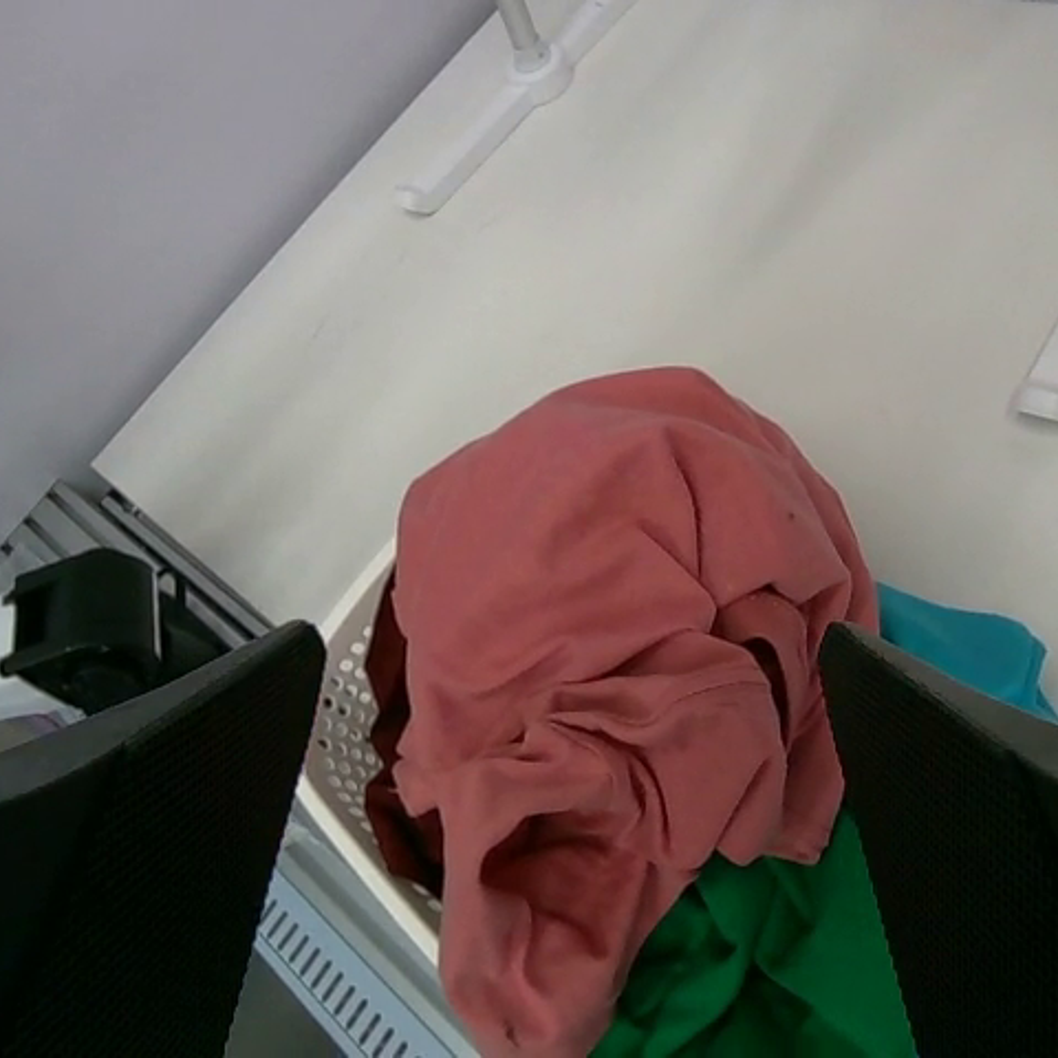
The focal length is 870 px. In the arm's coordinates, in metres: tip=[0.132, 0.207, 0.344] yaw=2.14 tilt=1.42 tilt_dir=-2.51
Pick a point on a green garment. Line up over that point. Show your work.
Green garment: pixel (724, 981)
Where the gripper would land: (756, 819)
Offset right in the picture: about -0.029 m
Offset up in the picture: about -0.047 m
Picture right, in the arm's axes = (cos(yaw), sin(yaw)) = (cos(2.14), sin(2.14)) = (-0.539, 0.842)
Picture up, in the arm's axes = (-sin(yaw), cos(yaw)) = (-0.842, -0.539)
Move = offset right * picture right + offset up * picture up = -0.029 * (-0.539, 0.842) + (-0.047) * (-0.842, -0.539) = (0.055, 0.001) m
Target = tip + move = (0.132, 0.207) + (0.055, 0.001) = (0.187, 0.208) m
Length of the move = sqrt(0.055^2 + 0.001^2) = 0.055 m
Lined up to begin with (within 0.02 m)? 0.055 >= 0.02, so no
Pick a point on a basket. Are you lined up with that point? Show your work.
Basket: pixel (340, 761)
Where the gripper would land: (756, 819)
Offset right in the picture: about -0.243 m
Offset up in the picture: about 0.068 m
Picture right, in the arm's axes = (cos(yaw), sin(yaw)) = (cos(2.14), sin(2.14)) = (-0.539, 0.842)
Picture up, in the arm's axes = (-sin(yaw), cos(yaw)) = (-0.842, -0.539)
Move = offset right * picture right + offset up * picture up = -0.243 * (-0.539, 0.842) + 0.068 * (-0.842, -0.539) = (0.074, -0.241) m
Target = tip + move = (0.132, 0.207) + (0.074, -0.241) = (0.206, -0.034) m
Length of the move = sqrt(0.074^2 + (-0.241)^2) = 0.252 m
Lined up (within 0.02 m)? 0.252 >= 0.02, so no
